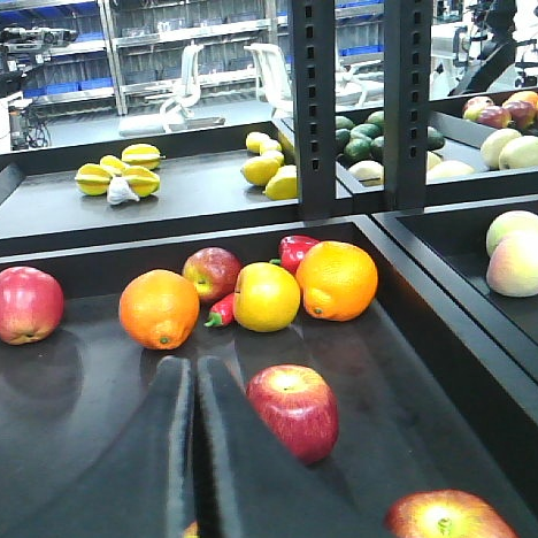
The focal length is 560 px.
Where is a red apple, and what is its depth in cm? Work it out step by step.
Location: (290, 396)
Endpoints: (266, 369), (332, 445)
Size in the image = √((332 − 266)² + (445 − 369)²) = 101 px
Actual size ≈ 7.8 cm
Depth = focal length × actual size / size in the image = 560 × 7.8 / 101 = 43.2 cm
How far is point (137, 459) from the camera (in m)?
0.078
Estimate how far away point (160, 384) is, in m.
0.101
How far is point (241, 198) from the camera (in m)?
1.172
